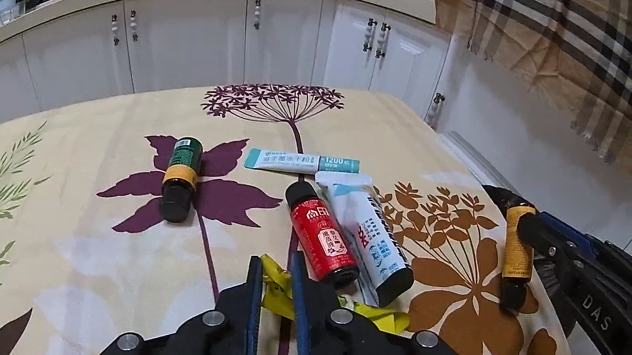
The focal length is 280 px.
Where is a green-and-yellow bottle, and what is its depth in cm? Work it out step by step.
Location: (180, 179)
Edges: (163, 176), (197, 183)
Apparent size = sqrt((197 - 163)^2 + (183 - 176)^2) = 35 px
True size ≈ 2.3 cm
Distance = focal length * true size / apparent size = 280 * 2.3 / 35 = 18.4 cm
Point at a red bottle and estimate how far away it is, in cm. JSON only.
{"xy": [320, 238], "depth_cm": 14.7}
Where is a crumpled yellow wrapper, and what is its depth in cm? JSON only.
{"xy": [279, 292], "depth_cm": 12.9}
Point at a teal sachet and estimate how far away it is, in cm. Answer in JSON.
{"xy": [302, 162], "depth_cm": 20.9}
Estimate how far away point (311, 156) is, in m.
0.214
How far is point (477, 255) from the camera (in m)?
0.164
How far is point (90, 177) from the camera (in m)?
0.194
